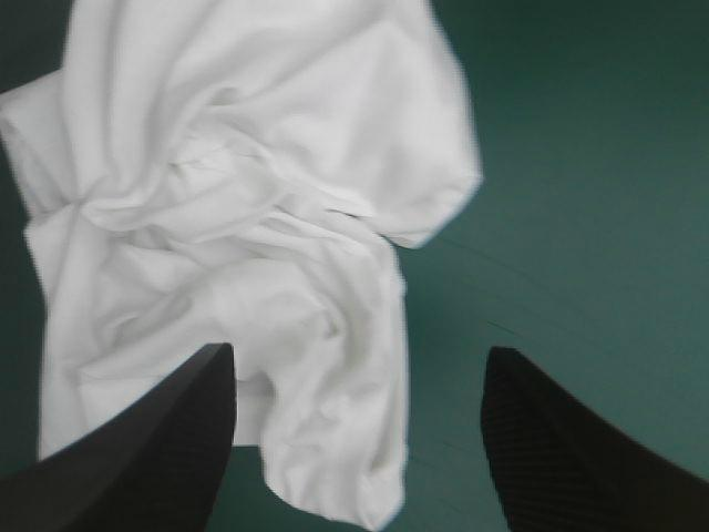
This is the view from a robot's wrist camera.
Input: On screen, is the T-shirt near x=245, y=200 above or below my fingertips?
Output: The T-shirt near x=245, y=200 appears above the fingertips in the photo.
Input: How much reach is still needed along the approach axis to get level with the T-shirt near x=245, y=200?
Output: 12.8 cm more.
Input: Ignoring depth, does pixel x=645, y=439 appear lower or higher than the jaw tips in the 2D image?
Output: In the 2D image, pixel x=645, y=439 appears lower than the jaw tips.
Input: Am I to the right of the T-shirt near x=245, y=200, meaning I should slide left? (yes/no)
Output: yes
